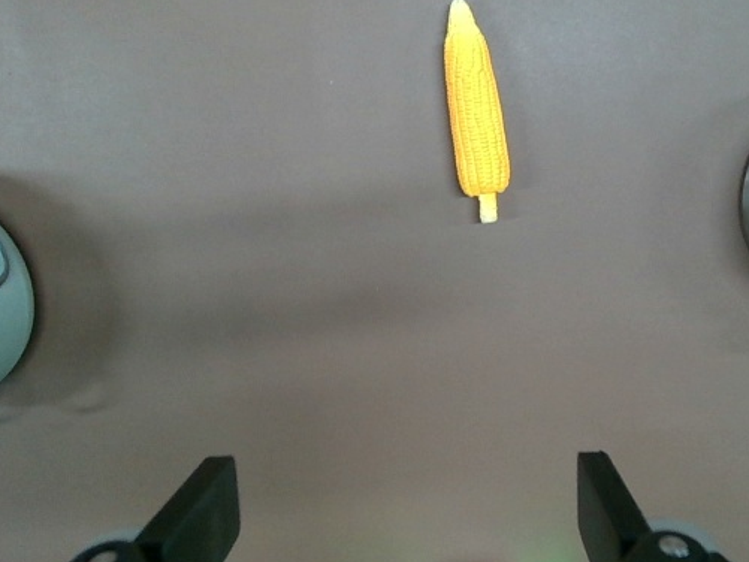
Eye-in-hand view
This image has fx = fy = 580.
**Question:** My camera shows the corn; should I move up or down in this frame to point straight at it? Answer in a sentence.
**Answer:** It has to go up to point at the corn.

**Question:** distance left right from fingers to the corn? Answer in centimetres. Tell me briefly.
**Answer:** Roughly 4.3 cm to the right for the corn.

**Question:** How far in front of the end effector tip, along its axis, is the corn? Answer in centimetres. Answer in a sentence.
**Answer:** It's 38.5 cm.

